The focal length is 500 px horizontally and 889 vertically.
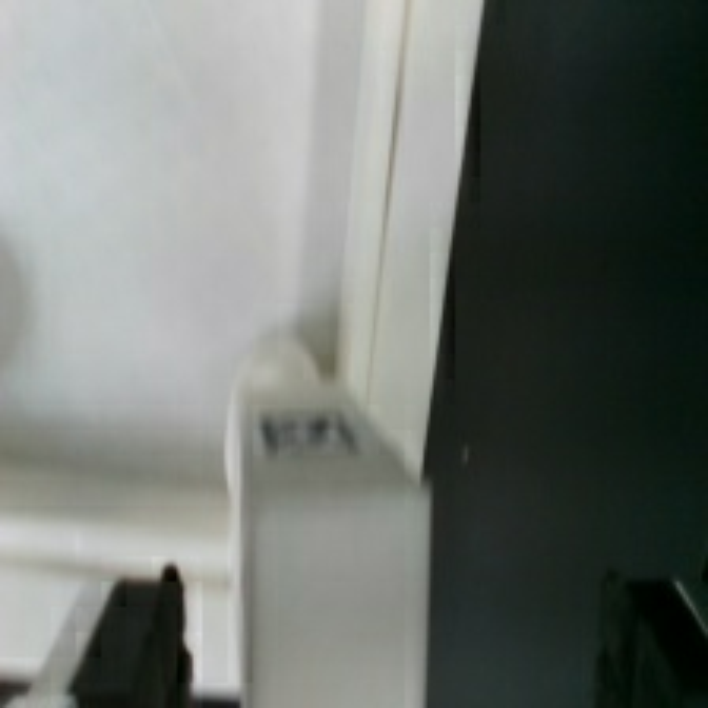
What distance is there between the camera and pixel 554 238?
195mm

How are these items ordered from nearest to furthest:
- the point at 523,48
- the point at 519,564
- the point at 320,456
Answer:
the point at 320,456, the point at 523,48, the point at 519,564

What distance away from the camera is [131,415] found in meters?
0.171

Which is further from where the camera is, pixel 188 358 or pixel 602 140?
pixel 602 140

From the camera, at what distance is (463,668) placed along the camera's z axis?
0.708 feet

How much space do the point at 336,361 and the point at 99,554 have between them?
0.082m

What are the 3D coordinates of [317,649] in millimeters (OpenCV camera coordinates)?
(-7, 29, 85)

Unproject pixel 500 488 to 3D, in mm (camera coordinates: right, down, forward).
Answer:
(59, 33, 207)

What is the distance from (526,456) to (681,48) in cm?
10.6

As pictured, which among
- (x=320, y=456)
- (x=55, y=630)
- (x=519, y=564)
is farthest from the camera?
(x=519, y=564)

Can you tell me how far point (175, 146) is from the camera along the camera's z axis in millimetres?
161

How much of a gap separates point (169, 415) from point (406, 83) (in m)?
0.101

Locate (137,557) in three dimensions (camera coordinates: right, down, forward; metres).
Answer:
(-0.068, 0.036, 0.153)

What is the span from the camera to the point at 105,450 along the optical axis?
17.1cm

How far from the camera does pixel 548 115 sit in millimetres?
186

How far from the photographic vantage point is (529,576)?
0.216m

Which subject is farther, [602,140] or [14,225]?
[602,140]

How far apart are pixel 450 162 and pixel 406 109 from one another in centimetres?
1.7

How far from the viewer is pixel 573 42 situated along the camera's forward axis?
0.184 meters

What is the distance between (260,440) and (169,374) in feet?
0.257

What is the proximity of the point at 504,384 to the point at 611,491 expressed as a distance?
61mm

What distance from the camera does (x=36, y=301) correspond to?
6.30 inches

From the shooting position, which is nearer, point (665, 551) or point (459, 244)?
point (459, 244)
